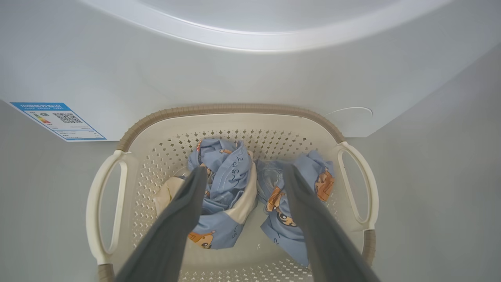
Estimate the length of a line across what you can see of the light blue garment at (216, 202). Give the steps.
Actual span ≈ 14.0 cm
Endpoints: (213, 248), (221, 140)
Span in the image = √((221 - 213)² + (248 - 140)²) = 108 px
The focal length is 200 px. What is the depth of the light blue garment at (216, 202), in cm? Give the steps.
Depth = focal length × actual span / span in the image = 200 × 14.0 / 108 = 25.9 cm
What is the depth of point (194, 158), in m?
0.290
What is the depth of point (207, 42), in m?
0.177
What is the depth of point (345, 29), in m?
0.181
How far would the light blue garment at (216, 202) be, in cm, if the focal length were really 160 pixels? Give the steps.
Depth = focal length × actual span / span in the image = 160 × 14.0 / 108 = 20.7 cm
